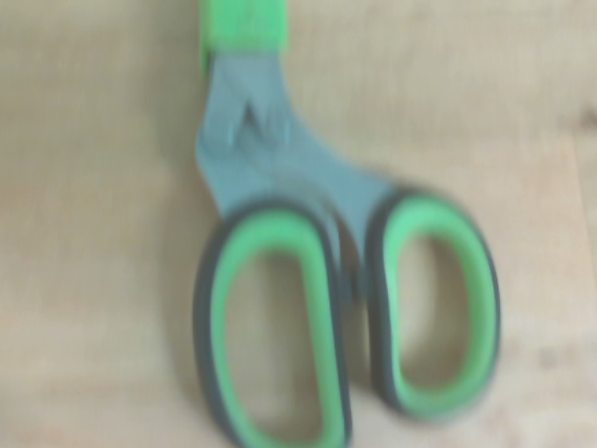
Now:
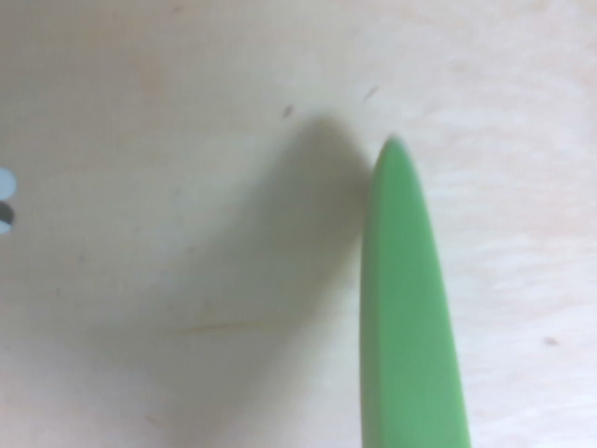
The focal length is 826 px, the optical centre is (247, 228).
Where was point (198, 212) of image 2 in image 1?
out of view
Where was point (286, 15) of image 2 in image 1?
out of view
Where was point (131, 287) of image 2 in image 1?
out of view
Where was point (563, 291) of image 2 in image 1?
out of view
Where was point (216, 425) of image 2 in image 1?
out of view
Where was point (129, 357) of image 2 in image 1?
out of view
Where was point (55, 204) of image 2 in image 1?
out of view
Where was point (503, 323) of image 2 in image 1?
out of view
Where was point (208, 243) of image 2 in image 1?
out of view
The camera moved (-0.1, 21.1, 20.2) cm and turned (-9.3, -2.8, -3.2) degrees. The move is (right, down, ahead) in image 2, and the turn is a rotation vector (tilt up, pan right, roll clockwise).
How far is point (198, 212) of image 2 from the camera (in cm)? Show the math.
In image 1: out of view, so can't triangulate
Depth by eye ≈ 20.7 cm
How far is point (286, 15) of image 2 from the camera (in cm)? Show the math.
In image 1: out of view, so can't triangulate
Depth by eye ≈ 20.7 cm
